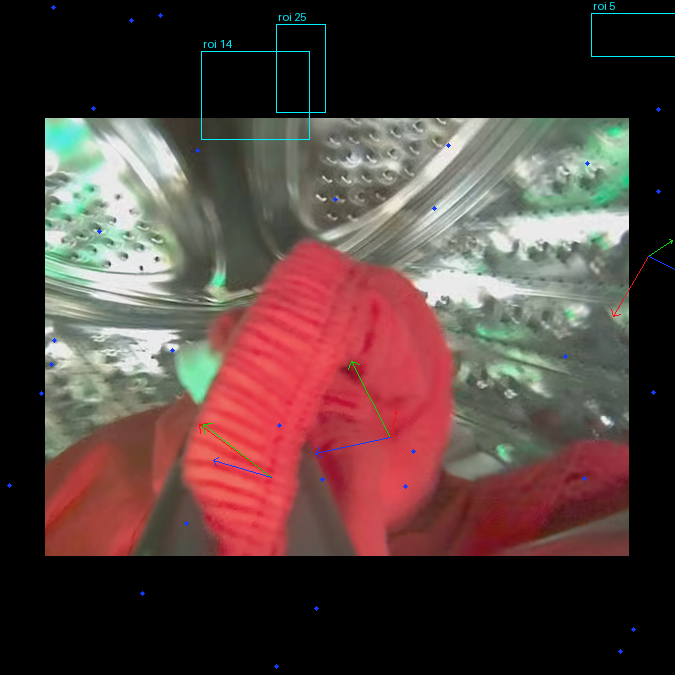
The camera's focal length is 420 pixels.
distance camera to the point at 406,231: 37 cm
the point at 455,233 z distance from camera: 36 cm
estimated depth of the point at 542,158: 32 cm
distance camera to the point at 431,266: 37 cm
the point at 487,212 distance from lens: 35 cm
